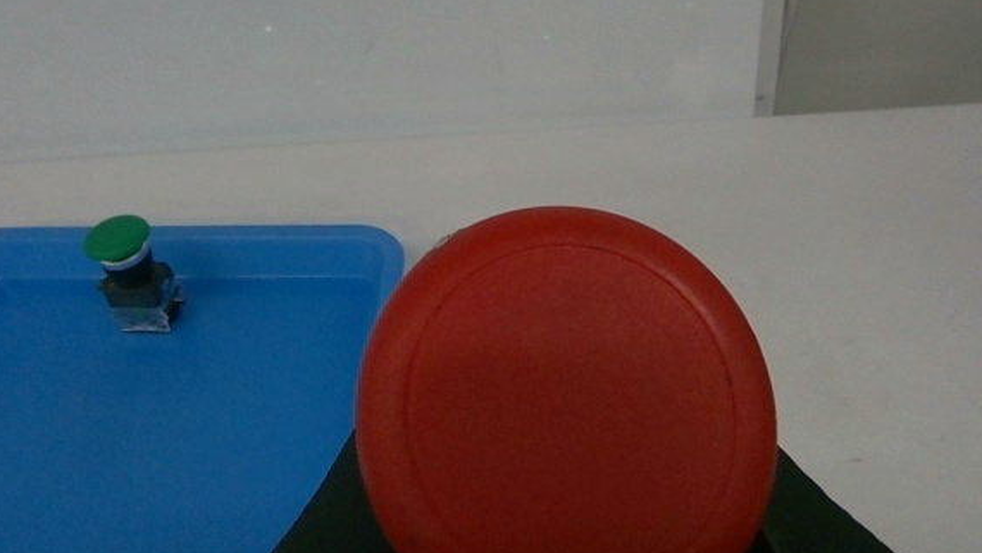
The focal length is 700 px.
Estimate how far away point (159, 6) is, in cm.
58.4
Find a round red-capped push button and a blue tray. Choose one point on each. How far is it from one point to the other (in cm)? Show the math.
Round red-capped push button: at (567, 416), depth ~ 6.3 cm
Blue tray: at (85, 453), depth ~ 38.2 cm
Offset in the image plane ~ 25.6 cm
Depth offset = 38.2 - 6.3 = 31.9 cm
Total distance = sqrt(offset in the image plane**2 + depth offset**2) = sqrt(25.6**2 + 31.9**2) = 40.9 cm
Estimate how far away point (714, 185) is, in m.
0.57
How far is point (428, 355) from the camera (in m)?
0.06
